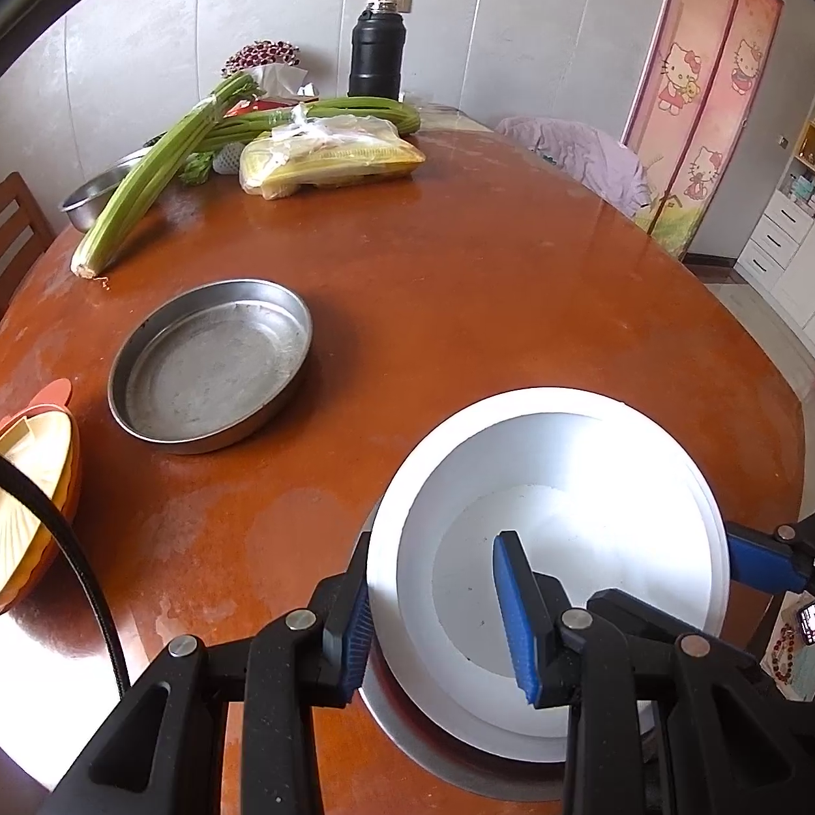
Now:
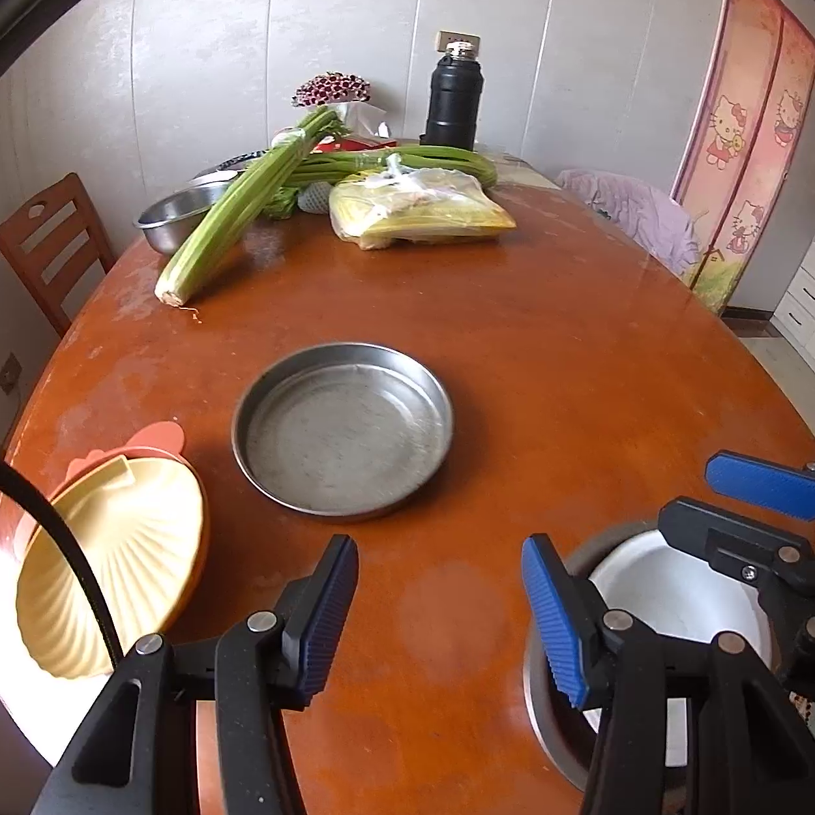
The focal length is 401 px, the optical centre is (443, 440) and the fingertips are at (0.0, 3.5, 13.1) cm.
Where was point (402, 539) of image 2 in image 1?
[257, 466]
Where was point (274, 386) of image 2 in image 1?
[156, 333]
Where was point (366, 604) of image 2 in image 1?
[217, 537]
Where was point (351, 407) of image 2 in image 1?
[225, 344]
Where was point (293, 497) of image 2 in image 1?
[158, 434]
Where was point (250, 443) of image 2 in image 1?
[130, 389]
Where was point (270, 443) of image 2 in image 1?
[148, 387]
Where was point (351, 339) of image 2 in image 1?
[230, 277]
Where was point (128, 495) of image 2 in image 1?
[28, 454]
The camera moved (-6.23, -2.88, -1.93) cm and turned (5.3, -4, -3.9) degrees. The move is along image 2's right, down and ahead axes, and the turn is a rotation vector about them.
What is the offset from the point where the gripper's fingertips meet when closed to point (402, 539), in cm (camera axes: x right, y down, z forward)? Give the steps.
Same point in image 1: (257, 466)
Lens distortion: too large to triangulate
Estimated depth ~ 21.6 cm
Right of the camera ~ -2.3 cm
Down from the camera ~ 5.5 cm
From the fingertips = (right, down, depth) - fingertips = (-2.3, 5.5, 21.6) - (0.0, 3.5, 13.1) = (-2.3, 2.0, 8.5) cm
Between the fingers? no
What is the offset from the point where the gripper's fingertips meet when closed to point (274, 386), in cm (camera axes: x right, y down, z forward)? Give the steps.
Same point in image 1: (156, 333)
Lens distortion: too large to triangulate
Estimated depth ~ 26.2 cm
Right of the camera ~ -11.8 cm
Down from the camera ~ -3.8 cm
From the fingertips = (right, down, depth) - fingertips = (-11.8, -3.8, 26.2) - (0.0, 3.5, 13.1) = (-11.8, -7.3, 13.1) cm
Between the fingers? no
